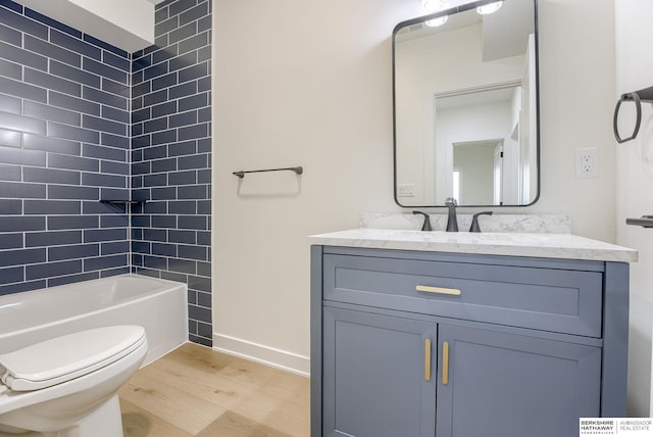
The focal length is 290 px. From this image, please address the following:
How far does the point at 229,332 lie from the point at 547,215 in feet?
6.46

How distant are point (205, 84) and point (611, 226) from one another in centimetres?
240

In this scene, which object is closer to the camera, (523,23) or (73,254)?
(523,23)

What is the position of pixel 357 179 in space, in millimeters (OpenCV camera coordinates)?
(171, -216, 1603)

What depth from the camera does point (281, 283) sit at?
5.99 ft

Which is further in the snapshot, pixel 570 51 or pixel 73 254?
pixel 73 254

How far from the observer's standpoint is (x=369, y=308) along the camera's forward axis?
1.02m

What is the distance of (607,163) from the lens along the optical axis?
1149mm

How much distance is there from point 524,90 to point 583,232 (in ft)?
2.10

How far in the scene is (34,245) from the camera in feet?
6.40

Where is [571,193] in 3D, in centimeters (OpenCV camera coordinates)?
(102, -10, 121)

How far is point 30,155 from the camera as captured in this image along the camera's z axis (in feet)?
6.27

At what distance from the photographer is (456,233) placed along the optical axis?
1.26m

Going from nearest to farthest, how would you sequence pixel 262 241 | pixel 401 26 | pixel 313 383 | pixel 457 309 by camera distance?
1. pixel 457 309
2. pixel 313 383
3. pixel 401 26
4. pixel 262 241

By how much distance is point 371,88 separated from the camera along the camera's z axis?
61.4 inches

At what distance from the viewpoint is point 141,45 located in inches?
91.7

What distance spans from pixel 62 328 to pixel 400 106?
2092 millimetres

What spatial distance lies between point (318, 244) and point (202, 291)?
140 centimetres

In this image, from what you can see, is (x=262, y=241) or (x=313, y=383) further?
(x=262, y=241)

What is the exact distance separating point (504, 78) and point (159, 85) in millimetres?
2358

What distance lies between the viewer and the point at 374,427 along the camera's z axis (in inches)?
39.9

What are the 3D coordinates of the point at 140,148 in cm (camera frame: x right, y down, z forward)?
(-155, -58, 242)

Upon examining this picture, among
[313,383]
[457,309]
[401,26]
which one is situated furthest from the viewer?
[401,26]
